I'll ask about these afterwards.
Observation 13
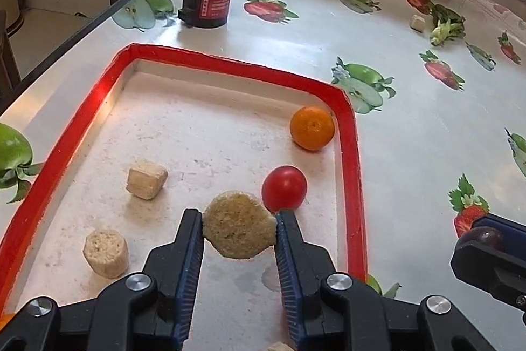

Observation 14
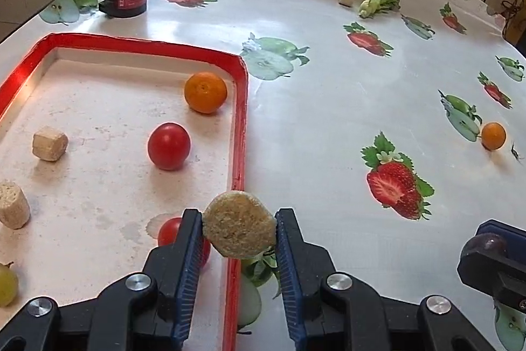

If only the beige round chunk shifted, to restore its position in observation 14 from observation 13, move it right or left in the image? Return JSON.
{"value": "right"}
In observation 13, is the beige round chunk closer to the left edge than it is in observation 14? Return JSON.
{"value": "yes"}
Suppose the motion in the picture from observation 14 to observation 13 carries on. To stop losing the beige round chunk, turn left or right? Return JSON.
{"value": "left"}
